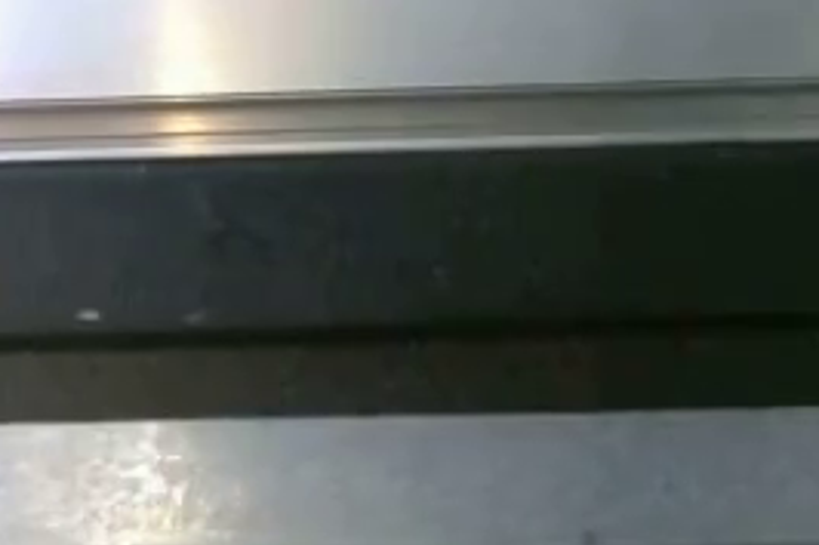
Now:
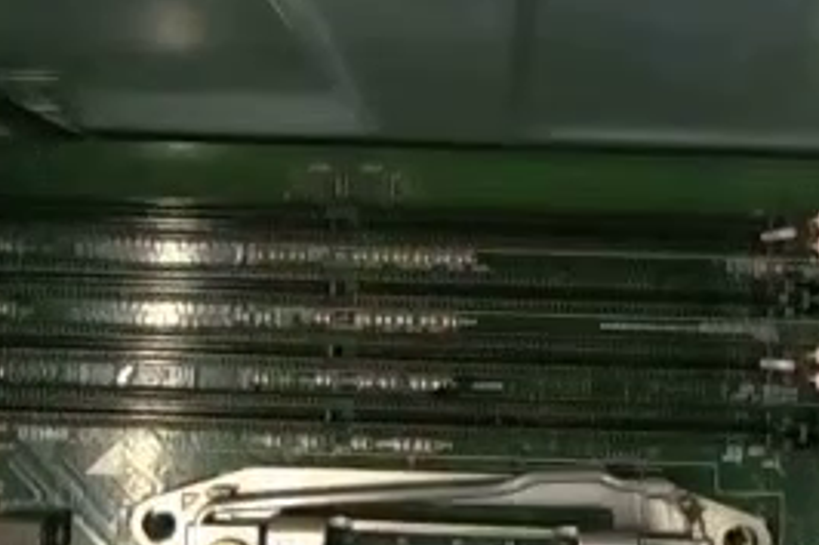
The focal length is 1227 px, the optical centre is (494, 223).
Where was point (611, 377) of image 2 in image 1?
out of view
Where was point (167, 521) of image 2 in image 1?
out of view
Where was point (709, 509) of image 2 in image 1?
out of view
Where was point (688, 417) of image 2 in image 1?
out of view
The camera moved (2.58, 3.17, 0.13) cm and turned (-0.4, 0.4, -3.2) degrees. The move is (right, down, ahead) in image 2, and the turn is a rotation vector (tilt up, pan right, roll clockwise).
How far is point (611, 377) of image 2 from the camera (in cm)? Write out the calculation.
Same point in image 1: out of view, so can't triangulate
Depth ≈ 19.8 cm
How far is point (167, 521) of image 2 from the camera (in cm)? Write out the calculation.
Same point in image 1: out of view, so can't triangulate
Depth ≈ 19.6 cm
